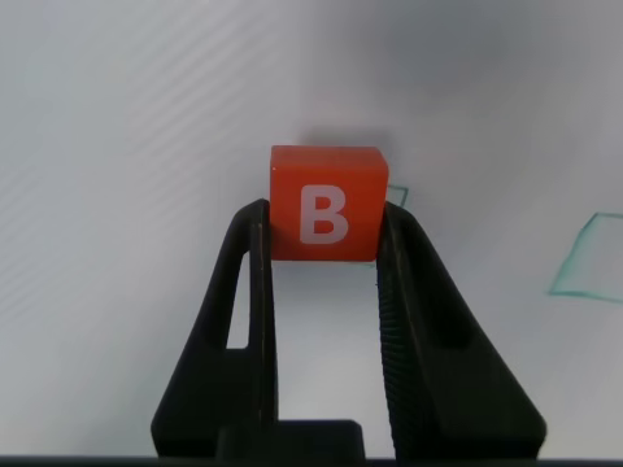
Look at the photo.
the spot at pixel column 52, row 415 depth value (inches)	8.9
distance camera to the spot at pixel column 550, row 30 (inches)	5.0
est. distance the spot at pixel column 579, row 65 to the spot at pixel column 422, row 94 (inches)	1.9
